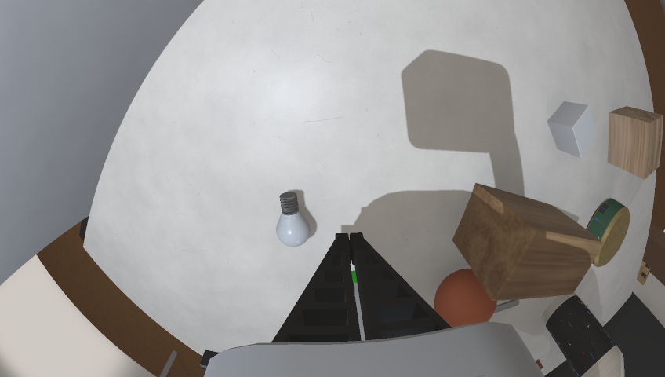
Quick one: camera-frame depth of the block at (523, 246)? Maybe 10 cm.
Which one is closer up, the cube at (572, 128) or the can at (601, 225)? The cube is closest.
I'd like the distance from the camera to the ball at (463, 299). Close to 15 cm.
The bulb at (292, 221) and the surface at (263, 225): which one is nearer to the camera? The bulb at (292, 221) sits closer.
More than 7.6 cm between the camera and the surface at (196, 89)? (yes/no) Yes.
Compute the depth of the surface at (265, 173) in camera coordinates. Depth: 17 cm.
